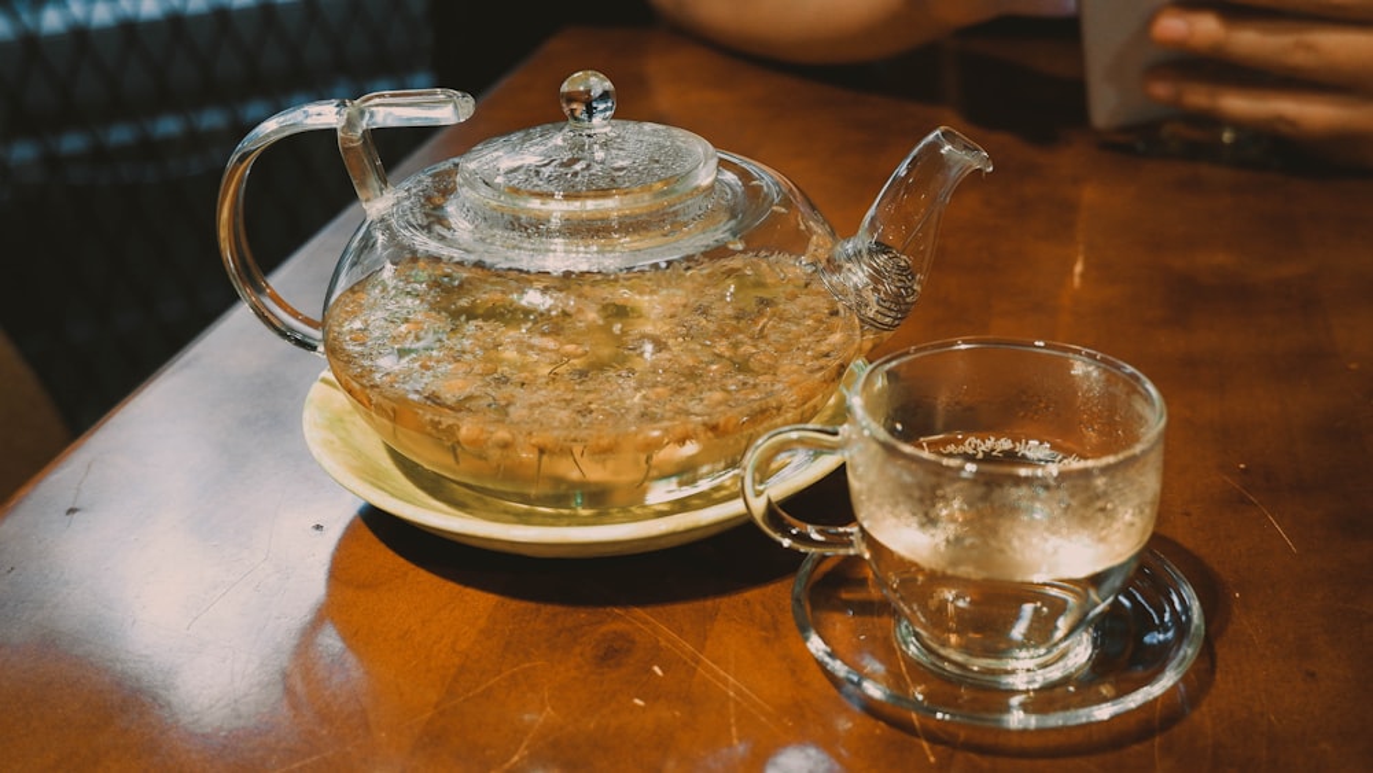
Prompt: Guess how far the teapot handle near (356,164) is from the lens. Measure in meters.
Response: 0.581 meters

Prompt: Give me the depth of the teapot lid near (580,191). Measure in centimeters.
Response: 54.4 centimeters

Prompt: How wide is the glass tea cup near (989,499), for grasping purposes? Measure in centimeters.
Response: 10.1 centimeters

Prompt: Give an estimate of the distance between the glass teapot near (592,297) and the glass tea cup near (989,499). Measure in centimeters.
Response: 13.7 centimeters

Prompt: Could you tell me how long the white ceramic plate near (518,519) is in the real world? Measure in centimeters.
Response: 14.0 centimeters

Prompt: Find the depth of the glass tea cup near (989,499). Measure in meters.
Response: 0.453 meters

